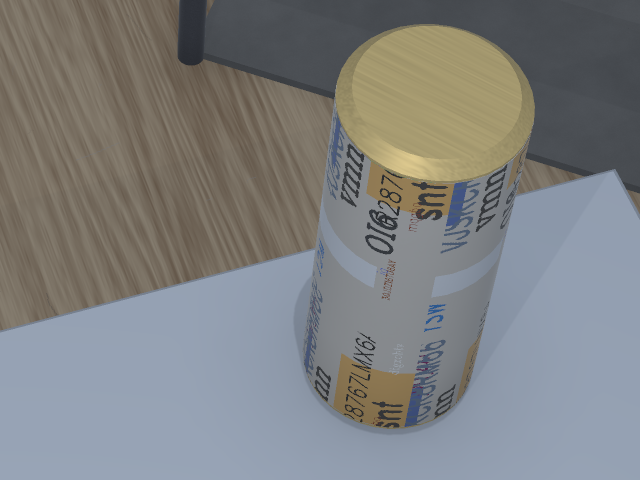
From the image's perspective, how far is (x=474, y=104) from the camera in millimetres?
600

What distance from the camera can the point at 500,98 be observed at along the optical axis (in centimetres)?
60.2

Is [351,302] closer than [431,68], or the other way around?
[431,68]

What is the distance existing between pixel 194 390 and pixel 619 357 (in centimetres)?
13.4

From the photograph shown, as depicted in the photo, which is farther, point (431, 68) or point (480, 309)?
point (480, 309)

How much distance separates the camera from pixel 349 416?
27.26 inches

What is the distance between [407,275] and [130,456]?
0.375 ft

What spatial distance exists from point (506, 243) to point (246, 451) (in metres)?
0.12

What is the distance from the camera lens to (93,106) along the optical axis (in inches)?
63.93

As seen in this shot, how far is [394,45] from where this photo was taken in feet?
2.00

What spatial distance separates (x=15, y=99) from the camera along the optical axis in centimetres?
162.2

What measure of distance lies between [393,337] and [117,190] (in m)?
0.95

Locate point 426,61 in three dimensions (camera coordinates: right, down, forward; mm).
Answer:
(28, -47, 607)

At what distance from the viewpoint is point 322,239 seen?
0.65 meters

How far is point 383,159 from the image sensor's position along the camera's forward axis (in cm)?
59.1

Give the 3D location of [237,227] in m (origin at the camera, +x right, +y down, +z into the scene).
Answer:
(-0.057, -0.009, 1.573)

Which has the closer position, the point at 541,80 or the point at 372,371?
the point at 372,371
